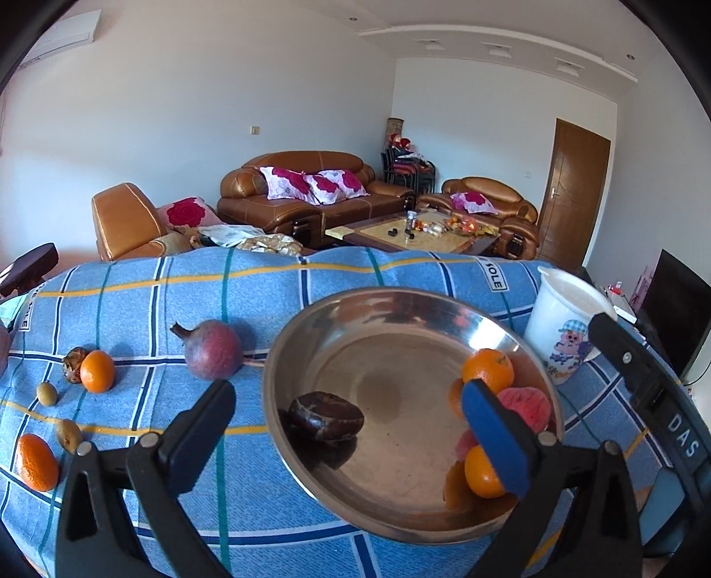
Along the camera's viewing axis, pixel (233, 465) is 0.144 m out.
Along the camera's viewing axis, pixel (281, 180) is 2.098 m out.
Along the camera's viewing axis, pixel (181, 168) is 1.814 m out.
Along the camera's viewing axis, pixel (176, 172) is 1.800 m out.
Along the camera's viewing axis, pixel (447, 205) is 2.976 m out.
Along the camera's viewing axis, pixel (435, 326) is 0.268 m out.
